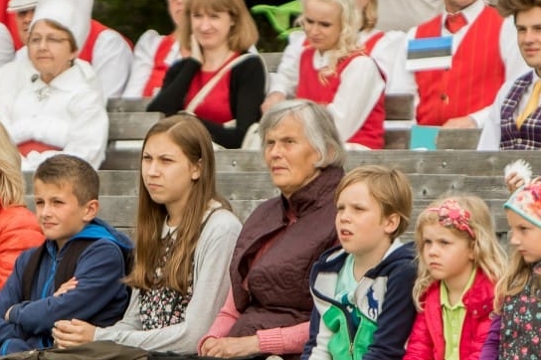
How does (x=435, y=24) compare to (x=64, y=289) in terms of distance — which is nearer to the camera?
(x=64, y=289)

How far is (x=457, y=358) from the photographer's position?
41.3ft

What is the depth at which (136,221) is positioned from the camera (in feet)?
47.5

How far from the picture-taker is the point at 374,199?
12.9 meters

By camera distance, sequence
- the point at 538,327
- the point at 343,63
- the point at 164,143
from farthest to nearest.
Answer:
the point at 343,63 → the point at 164,143 → the point at 538,327

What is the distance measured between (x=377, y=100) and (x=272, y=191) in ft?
4.60

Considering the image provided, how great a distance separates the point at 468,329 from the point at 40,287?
2.39 m

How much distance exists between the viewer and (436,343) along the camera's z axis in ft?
41.4

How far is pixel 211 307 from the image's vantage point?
45.3 ft

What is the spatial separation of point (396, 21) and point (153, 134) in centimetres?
665

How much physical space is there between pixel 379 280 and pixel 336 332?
23 centimetres

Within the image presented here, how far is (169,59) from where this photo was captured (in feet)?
68.2

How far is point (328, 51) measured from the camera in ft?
58.0

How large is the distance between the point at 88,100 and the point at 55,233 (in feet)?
11.8

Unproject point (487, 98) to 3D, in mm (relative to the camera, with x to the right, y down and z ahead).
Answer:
(1010, -377, 17926)

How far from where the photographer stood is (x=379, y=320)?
12.7 meters

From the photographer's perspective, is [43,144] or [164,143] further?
[43,144]

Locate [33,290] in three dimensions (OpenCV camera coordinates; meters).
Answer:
(-0.89, 0.42, 14.47)

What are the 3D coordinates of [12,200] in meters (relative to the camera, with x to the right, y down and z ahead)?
(-1.02, 0.08, 15.25)

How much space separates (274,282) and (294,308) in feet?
0.43

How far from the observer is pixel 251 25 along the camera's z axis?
18.2m

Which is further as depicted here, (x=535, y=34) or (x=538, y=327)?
(x=535, y=34)

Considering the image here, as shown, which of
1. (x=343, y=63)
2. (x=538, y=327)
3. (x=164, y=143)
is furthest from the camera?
(x=343, y=63)
